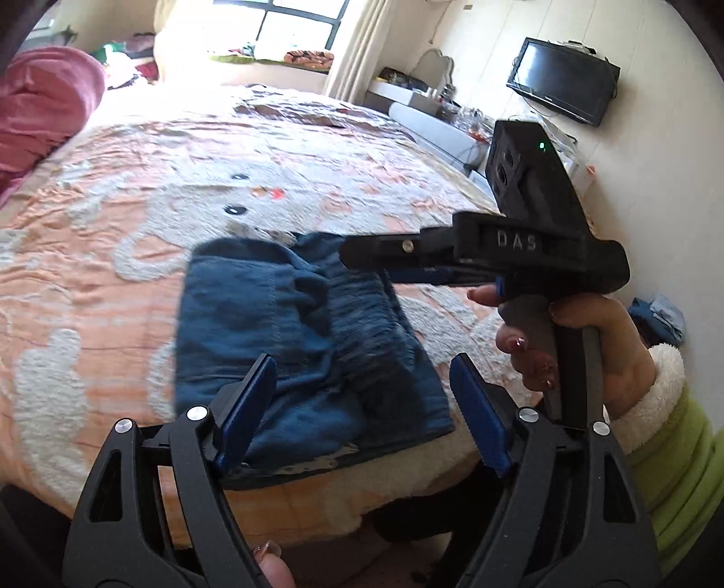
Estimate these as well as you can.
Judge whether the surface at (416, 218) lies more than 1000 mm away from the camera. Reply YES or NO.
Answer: NO
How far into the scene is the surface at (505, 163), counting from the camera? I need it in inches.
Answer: 6.2 in
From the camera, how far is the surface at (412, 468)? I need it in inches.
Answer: 7.0 in
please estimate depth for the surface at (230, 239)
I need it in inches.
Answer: 8.3 in
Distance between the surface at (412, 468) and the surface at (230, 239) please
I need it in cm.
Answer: 23.4 cm
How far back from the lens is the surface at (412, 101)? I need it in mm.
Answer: 1899 mm
